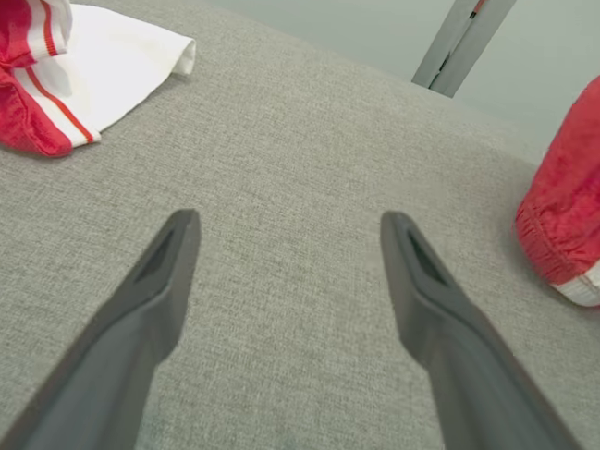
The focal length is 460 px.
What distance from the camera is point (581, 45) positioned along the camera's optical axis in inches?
26.18

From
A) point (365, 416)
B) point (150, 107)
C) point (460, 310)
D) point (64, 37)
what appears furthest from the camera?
point (150, 107)

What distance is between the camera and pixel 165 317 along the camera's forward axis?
0.268ft

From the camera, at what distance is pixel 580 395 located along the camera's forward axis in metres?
0.214

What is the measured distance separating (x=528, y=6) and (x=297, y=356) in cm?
67.2

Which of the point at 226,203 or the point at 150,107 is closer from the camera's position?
the point at 226,203

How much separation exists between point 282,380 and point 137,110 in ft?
0.534

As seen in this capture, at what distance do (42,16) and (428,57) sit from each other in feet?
2.041

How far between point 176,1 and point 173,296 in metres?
0.373

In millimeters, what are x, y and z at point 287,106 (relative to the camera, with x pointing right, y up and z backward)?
(-8, 79, -297)

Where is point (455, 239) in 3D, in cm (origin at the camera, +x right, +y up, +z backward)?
(8.7, -0.8, -25.9)

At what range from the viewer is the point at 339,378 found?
180 millimetres

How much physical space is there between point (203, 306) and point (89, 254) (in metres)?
0.050

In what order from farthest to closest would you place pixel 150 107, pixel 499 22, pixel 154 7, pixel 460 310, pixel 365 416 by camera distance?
pixel 499 22 > pixel 154 7 > pixel 150 107 > pixel 365 416 > pixel 460 310

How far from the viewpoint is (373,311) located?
0.206 meters

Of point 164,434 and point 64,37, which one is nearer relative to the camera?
point 164,434

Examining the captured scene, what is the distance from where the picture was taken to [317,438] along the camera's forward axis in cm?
16.4

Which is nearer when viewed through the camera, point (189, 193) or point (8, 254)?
point (8, 254)

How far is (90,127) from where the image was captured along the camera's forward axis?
0.694ft

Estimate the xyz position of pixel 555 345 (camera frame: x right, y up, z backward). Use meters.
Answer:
(0.126, -0.059, -0.230)

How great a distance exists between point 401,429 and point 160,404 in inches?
3.56

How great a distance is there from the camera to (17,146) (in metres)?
0.191

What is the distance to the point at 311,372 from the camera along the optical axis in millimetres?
178
